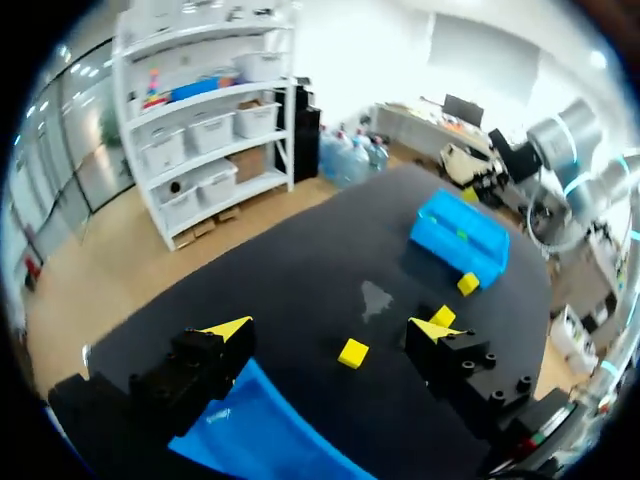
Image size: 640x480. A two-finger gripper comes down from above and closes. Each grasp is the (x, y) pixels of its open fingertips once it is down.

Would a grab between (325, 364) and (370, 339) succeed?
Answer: Yes

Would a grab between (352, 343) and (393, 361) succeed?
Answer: No

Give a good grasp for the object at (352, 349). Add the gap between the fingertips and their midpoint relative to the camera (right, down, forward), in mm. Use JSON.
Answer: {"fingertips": [[335, 347], [367, 363]], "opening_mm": 51, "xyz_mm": [31, 156, 266]}

